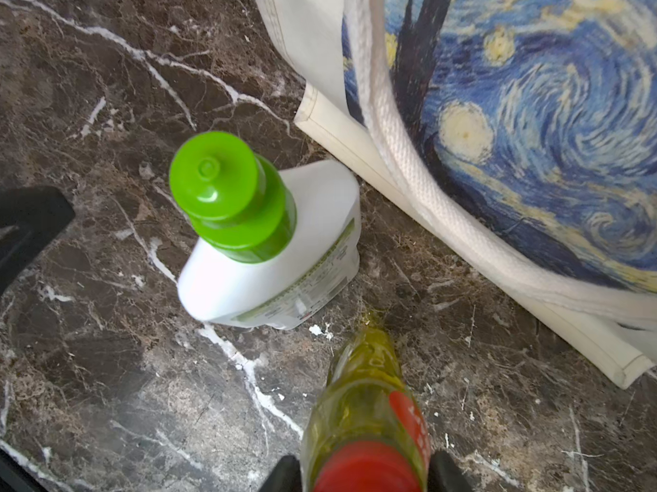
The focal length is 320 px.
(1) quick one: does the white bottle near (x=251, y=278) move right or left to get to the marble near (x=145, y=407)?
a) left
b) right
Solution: a
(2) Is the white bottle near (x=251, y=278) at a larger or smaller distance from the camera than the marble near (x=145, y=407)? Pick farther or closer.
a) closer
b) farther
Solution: a
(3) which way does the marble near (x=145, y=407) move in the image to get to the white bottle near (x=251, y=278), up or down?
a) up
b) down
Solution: a
